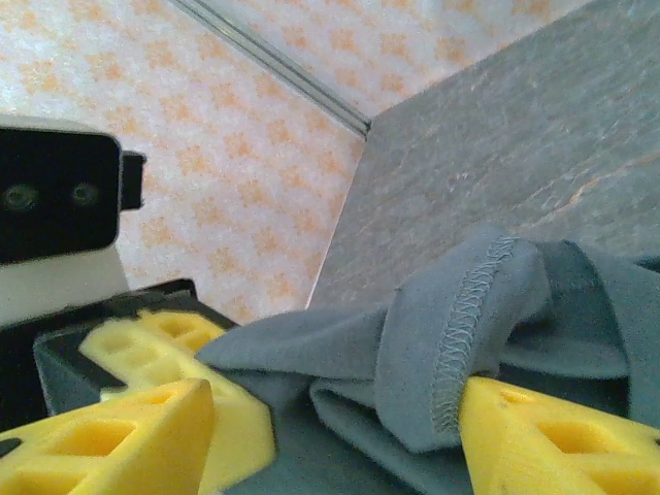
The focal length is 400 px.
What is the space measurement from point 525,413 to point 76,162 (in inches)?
5.57

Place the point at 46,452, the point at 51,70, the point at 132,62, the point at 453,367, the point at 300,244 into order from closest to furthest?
1. the point at 46,452
2. the point at 453,367
3. the point at 51,70
4. the point at 132,62
5. the point at 300,244

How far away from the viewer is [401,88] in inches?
30.02

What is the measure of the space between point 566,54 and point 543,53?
39mm

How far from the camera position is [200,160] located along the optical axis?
2.384ft

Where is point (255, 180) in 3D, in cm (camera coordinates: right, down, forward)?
(-15.3, -12.2, 78.1)

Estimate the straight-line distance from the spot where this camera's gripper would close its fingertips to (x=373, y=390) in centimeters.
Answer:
1.0

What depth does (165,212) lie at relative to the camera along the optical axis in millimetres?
691

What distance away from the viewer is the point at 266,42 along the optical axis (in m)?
0.772

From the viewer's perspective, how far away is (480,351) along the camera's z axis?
88 mm

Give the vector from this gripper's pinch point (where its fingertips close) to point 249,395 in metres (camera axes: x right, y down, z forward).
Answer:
(-0.022, 0.003, 0.008)

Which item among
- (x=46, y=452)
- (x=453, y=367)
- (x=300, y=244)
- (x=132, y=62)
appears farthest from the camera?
(x=300, y=244)

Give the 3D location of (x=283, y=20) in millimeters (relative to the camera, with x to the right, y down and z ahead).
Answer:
(-91, -397, 709)

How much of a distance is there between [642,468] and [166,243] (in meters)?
0.715

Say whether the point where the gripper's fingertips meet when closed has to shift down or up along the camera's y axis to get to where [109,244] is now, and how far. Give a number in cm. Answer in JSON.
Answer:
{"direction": "up", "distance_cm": 3.5}

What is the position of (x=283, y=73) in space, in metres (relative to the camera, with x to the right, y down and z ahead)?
(-0.102, -0.339, 0.799)

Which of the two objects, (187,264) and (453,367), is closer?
(453,367)

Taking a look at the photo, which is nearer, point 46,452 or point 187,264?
point 46,452

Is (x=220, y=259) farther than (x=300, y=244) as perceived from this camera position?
No

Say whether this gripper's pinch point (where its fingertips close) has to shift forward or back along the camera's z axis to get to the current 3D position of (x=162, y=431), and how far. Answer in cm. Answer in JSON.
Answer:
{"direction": "back", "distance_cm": 2.4}

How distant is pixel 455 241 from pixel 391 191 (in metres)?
0.196

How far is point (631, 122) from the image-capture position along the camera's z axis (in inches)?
14.83

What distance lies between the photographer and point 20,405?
12.0cm

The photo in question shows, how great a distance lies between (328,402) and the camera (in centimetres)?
10.4

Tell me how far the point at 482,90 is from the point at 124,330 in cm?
59.6

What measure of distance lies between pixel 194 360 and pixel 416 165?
1.886 ft

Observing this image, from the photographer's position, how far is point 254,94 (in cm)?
78.7
